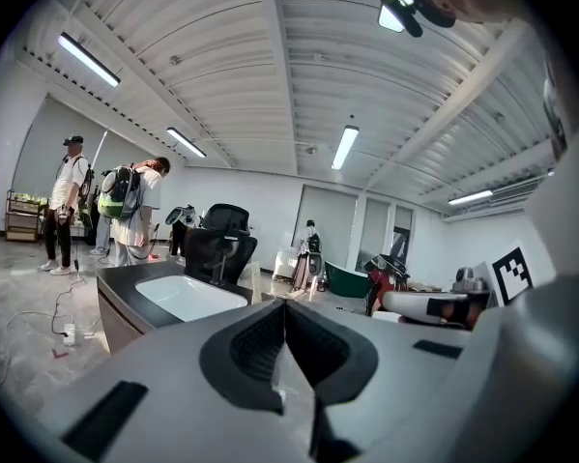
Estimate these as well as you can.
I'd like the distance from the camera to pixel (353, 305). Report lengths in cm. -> 259.2 centimetres
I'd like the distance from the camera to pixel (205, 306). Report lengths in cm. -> 46.8 centimetres
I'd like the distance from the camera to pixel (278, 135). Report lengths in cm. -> 246.0 centimetres
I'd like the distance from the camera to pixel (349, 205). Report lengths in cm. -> 389.4 centimetres
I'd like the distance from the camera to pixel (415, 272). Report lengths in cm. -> 353.2 centimetres
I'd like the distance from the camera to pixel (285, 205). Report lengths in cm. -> 393.2 centimetres
